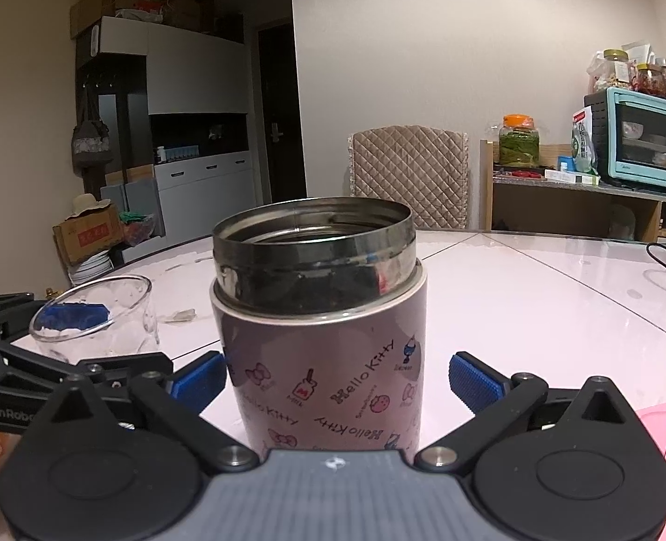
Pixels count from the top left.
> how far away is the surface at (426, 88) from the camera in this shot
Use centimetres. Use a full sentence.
Seen from the camera, the surface at (426, 88) lies at a depth of 115.6 centimetres.
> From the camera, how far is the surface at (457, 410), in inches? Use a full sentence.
From the viewpoint of this photo, the surface at (457, 410) is 7.7 inches away.
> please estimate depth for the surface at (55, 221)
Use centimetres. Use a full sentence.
The estimated depth of the surface at (55, 221) from the camera is 168.1 centimetres.
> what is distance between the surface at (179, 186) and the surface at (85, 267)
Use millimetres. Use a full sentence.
The surface at (179, 186) and the surface at (85, 267) sit about 910 millimetres from each other.
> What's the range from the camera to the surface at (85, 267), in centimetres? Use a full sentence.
Relative to the camera, the surface at (85, 267) sits at a depth of 166.5 centimetres.
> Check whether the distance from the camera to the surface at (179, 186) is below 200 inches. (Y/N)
Y
